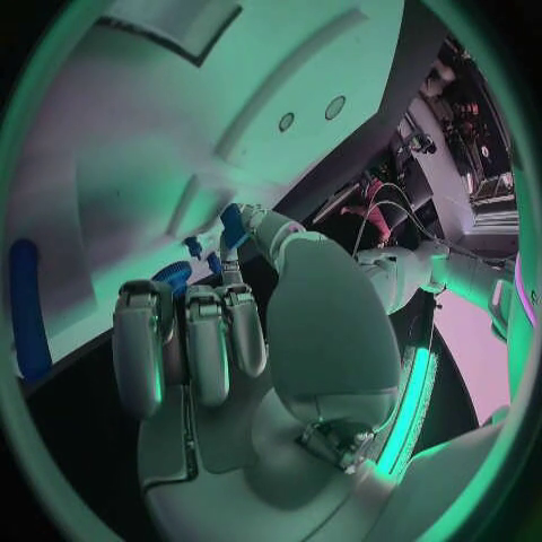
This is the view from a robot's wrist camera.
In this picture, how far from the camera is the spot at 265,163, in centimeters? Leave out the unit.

11.2

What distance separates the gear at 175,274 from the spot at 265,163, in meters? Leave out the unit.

0.134

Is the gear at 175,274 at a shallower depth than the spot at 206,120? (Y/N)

N.

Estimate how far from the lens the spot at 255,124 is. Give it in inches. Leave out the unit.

2.8

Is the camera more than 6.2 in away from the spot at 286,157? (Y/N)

N.

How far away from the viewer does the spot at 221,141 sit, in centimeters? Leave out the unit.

7.3

